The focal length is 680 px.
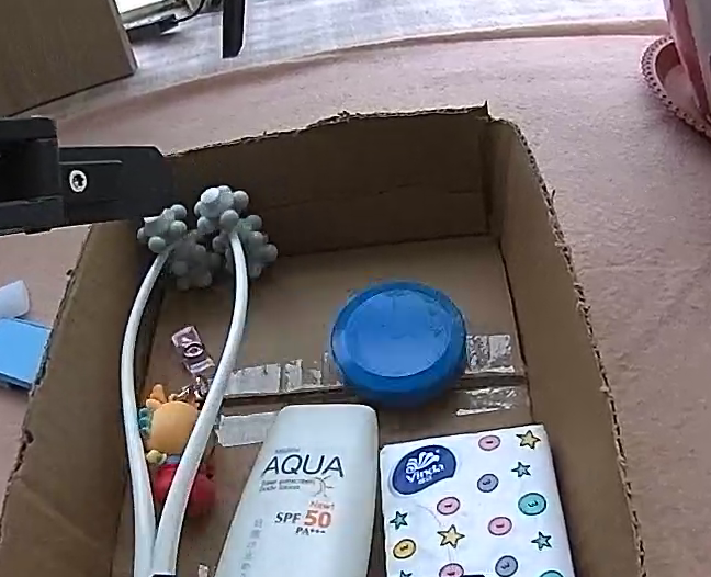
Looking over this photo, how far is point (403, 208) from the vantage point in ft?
0.962

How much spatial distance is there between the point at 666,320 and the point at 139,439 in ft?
0.694

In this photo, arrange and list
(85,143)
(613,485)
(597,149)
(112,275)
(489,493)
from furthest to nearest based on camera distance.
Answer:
(85,143), (597,149), (112,275), (489,493), (613,485)

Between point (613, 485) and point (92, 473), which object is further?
point (92, 473)

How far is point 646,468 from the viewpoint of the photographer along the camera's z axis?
218mm

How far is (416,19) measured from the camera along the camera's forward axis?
479 mm

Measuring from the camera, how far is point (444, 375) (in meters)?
0.235

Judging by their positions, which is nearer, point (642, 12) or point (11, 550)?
point (11, 550)

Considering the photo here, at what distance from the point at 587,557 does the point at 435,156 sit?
170 mm

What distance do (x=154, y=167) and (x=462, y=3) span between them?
39.8 cm

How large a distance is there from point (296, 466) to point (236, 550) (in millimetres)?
32

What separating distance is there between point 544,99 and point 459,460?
257mm

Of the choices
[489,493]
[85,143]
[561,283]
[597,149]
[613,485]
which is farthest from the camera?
[85,143]

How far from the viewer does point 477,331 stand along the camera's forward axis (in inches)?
10.29

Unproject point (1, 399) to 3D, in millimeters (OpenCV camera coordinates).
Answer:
(-169, 48, 289)

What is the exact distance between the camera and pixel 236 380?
263mm

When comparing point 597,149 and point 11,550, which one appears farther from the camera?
point 597,149

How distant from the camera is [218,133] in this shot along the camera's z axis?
0.404 metres

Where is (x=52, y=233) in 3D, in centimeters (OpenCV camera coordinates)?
(-17.6, -3.8, 36.9)

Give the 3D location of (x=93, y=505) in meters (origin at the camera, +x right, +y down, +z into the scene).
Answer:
(-0.092, 0.074, 0.216)

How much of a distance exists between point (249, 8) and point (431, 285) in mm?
376

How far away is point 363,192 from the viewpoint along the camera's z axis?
28.9 cm

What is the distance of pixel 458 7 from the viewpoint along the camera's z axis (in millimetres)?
486
